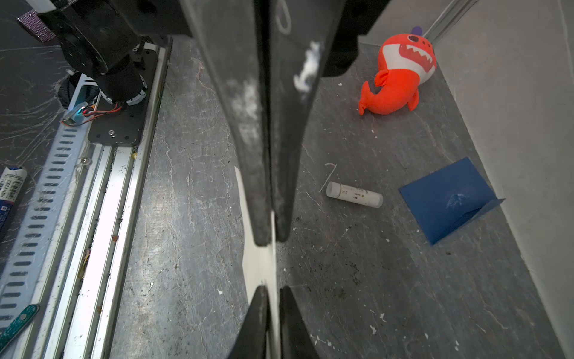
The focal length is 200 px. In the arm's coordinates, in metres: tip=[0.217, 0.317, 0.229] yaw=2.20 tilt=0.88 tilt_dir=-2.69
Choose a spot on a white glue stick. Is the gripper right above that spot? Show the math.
White glue stick: pixel (343, 192)
Where the gripper would land: (272, 294)
Error right in the picture ≈ 0.168 m
Error up in the picture ≈ 0.124 m
Picture right, in the arm's axes = (cos(yaw), sin(yaw)) = (cos(2.20), sin(2.20)) = (-0.589, 0.808)
Picture up, in the arm's axes = (-sin(yaw), cos(yaw)) = (-0.808, -0.589)
Move = error right × picture right + error up × picture up = 0.168 × (-0.589, 0.808) + 0.124 × (-0.808, -0.589) = (-0.199, 0.063) m
Target = tip + move = (0.217, 0.317) + (-0.199, 0.063) = (0.018, 0.380) m
Length of the move = √((-0.199)² + 0.063²) = 0.209 m
Lined up (within 0.02 m)? 0.209 ≥ 0.02, so no
